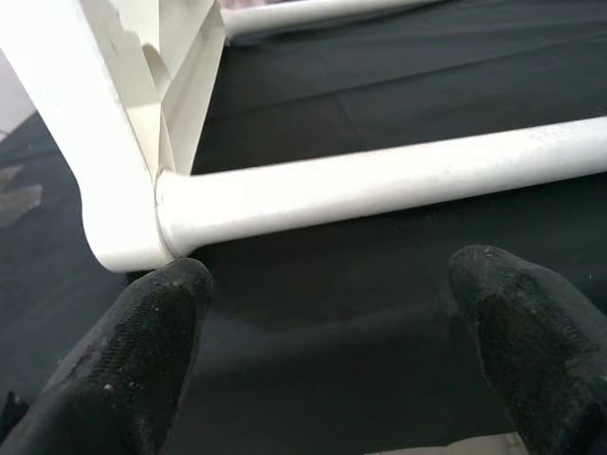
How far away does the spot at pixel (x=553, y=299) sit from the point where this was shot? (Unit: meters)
Depth: 0.068 m.

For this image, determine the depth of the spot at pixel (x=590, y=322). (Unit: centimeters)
Maybe 6.2 cm.

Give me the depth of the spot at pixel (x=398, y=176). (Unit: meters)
Around 0.205 m.

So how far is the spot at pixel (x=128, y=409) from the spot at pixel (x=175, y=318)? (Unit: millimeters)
That's roughly 18 mm.

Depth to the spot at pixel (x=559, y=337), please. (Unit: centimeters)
Around 6.2 cm.

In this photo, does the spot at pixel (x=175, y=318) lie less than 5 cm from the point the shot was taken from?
nope

